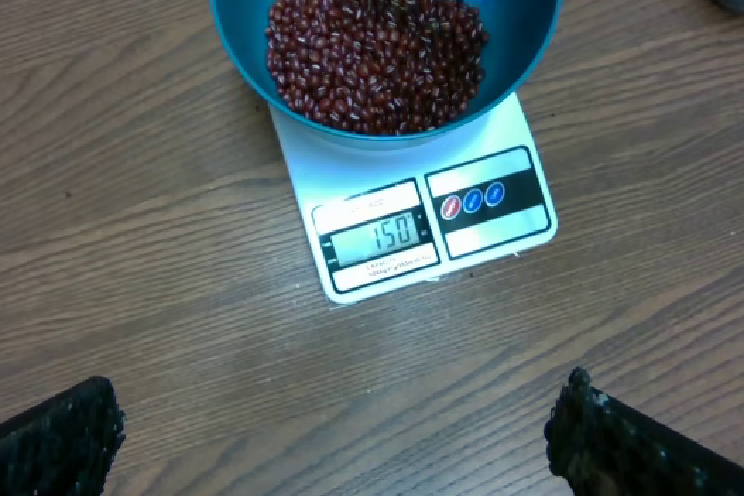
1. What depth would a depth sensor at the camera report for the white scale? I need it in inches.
11.2
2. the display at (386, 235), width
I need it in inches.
0.8
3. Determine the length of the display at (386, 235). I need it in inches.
2.0
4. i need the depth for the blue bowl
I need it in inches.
9.3
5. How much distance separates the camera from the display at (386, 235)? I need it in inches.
11.2
